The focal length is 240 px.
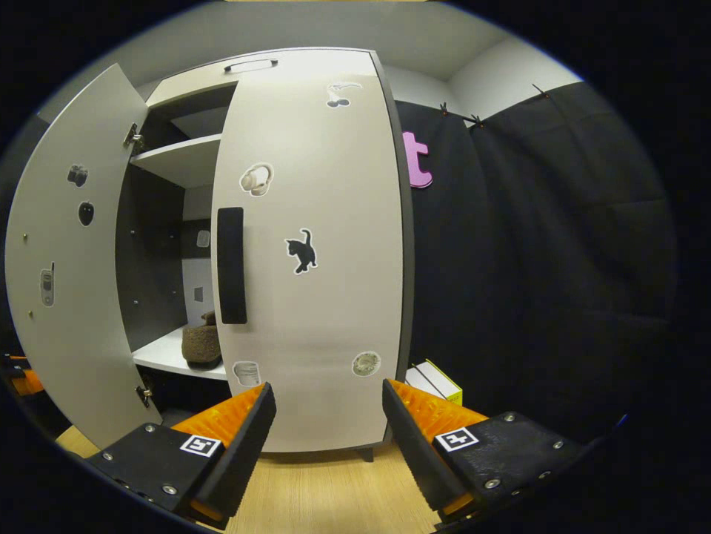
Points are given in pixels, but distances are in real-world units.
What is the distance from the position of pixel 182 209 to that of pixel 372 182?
0.58 m

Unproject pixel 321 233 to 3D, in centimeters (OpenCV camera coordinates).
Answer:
(-3.9, -4.5, 27.0)

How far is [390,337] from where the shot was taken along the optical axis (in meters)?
0.29

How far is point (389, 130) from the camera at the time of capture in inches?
11.54

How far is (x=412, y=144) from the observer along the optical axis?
0.85 m

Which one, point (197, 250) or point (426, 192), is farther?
point (426, 192)

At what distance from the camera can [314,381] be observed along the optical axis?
0.27 metres

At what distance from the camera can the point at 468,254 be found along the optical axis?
0.87m

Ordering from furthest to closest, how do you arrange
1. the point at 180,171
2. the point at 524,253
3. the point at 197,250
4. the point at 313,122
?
the point at 524,253 → the point at 197,250 → the point at 180,171 → the point at 313,122

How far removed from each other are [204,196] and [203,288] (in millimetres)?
316

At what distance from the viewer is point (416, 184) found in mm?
848

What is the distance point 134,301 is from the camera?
31.7 cm

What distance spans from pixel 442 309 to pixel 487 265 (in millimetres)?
290

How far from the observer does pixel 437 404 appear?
0.10 m

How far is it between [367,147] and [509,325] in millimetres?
931

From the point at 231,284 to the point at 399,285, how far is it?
0.648ft

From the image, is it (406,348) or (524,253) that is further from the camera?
(524,253)

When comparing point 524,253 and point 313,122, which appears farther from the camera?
point 524,253

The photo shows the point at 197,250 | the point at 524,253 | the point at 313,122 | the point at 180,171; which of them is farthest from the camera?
the point at 524,253

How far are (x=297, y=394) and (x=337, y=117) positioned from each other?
1.449 ft

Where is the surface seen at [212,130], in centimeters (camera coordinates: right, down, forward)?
(-37.7, -44.4, 46.4)

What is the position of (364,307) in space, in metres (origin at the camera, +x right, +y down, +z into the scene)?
(0.012, 0.055, 0.284)

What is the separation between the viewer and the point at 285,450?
0.27m
